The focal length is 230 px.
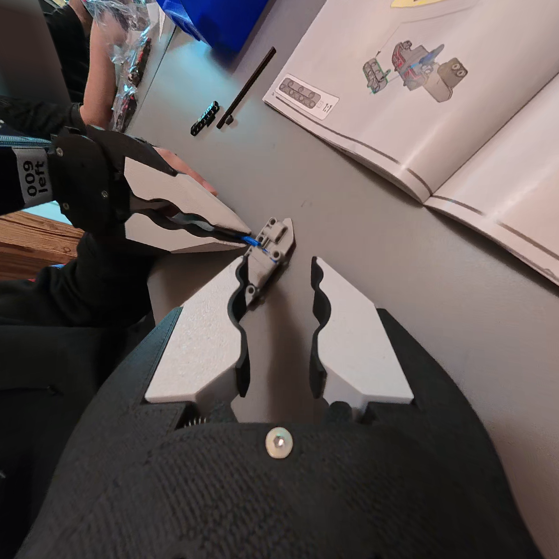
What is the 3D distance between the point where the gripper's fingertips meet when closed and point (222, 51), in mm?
341

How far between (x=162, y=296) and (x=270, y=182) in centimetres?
19.4

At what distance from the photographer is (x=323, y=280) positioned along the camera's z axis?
10.8 cm

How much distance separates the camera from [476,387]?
95mm

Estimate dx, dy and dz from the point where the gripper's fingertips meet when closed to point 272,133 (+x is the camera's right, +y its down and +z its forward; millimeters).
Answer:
(-7, -118, 61)

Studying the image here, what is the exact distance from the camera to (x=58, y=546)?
3.7cm

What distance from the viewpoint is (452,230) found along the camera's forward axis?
0.112 m

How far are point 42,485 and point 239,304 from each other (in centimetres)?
27.2

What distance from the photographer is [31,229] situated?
0.646m

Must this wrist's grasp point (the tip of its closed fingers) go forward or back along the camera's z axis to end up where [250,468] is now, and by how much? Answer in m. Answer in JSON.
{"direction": "back", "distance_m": 0.107}

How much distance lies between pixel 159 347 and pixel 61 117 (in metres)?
1.181

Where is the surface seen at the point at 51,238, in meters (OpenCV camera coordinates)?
(-0.649, -0.117, 0.668)

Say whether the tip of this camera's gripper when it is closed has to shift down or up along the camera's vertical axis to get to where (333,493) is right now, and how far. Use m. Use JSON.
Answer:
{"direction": "down", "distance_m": 0.054}

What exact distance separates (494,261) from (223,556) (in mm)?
128

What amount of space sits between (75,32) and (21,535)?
4.823 ft

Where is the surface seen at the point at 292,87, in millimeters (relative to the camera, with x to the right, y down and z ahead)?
(11, -165, 202)

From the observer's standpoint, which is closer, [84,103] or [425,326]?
[425,326]

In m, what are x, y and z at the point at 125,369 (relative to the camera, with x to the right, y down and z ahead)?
(-0.045, 0.026, 0.069)

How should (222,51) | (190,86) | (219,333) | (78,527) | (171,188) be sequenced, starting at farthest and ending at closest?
(190,86) → (222,51) → (171,188) → (219,333) → (78,527)

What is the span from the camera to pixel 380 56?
0.150 m

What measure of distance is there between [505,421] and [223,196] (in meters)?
0.254

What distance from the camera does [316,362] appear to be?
0.234ft

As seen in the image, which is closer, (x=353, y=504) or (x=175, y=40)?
(x=353, y=504)

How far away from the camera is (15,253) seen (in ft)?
1.948

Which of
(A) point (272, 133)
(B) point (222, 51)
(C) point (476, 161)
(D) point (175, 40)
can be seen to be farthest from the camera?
(D) point (175, 40)

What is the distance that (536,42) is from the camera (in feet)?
0.305

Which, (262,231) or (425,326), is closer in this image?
(425,326)
